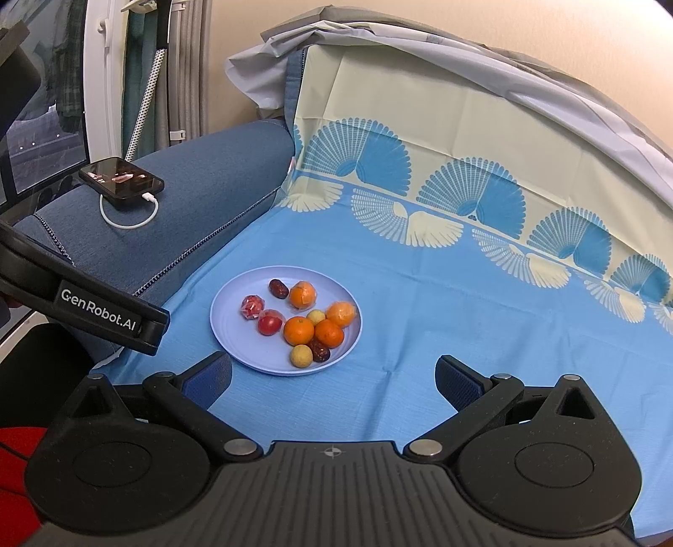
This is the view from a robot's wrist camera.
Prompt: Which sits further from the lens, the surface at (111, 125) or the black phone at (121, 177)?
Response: The surface at (111, 125).

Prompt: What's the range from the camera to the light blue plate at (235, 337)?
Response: 385mm.

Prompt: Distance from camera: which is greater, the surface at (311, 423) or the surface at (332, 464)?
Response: The surface at (311, 423).

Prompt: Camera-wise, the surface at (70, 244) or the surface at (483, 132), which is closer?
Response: The surface at (70, 244).

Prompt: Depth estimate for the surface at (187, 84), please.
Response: 821mm.

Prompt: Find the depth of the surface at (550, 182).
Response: 607mm.

